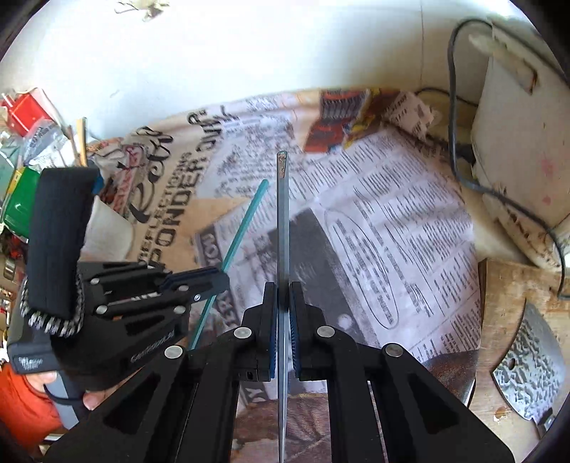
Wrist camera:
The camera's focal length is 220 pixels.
farther one between the point at (x=213, y=406) and the point at (x=153, y=218): The point at (x=153, y=218)
distance the point at (x=410, y=167) to the point at (x=245, y=255): 0.22m
viewer distance to the point at (x=245, y=255): 0.23m
the point at (x=410, y=167) distance from viewpoint: 0.22m
the point at (x=200, y=204) ↔ the point at (x=122, y=149) distance: 0.34m
farther one between the point at (x=122, y=149) and the point at (x=164, y=221): The point at (x=122, y=149)
